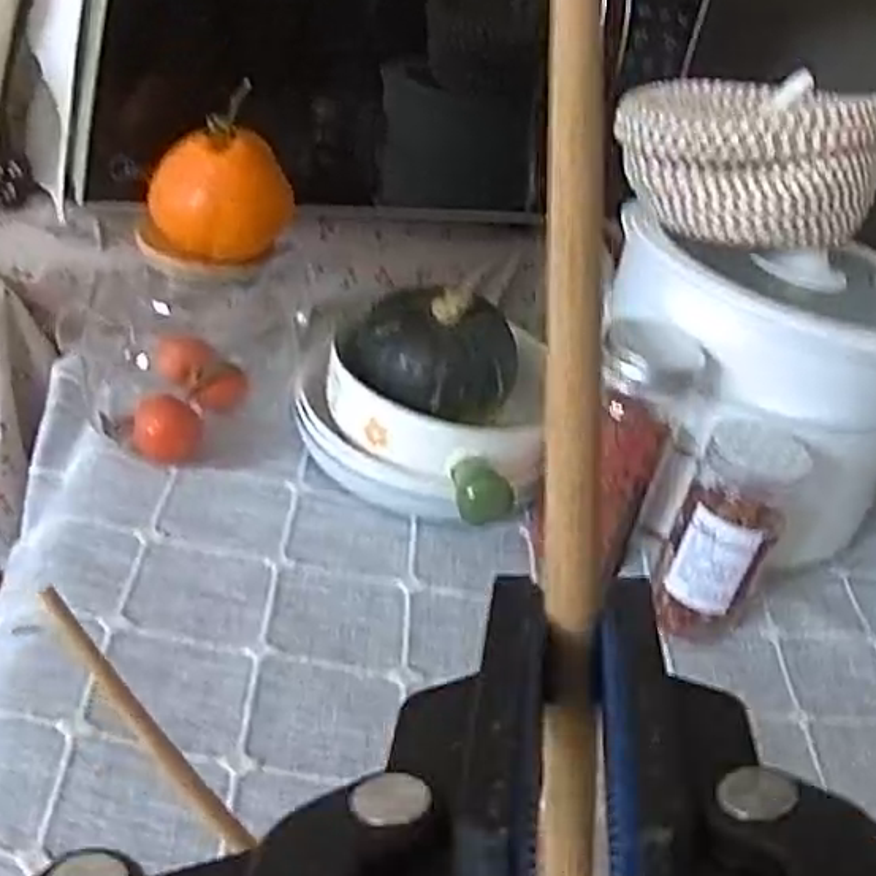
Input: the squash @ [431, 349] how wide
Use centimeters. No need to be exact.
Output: Roughly 10 cm.
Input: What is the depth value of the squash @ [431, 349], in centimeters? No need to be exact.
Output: Its depth is about 56 cm.
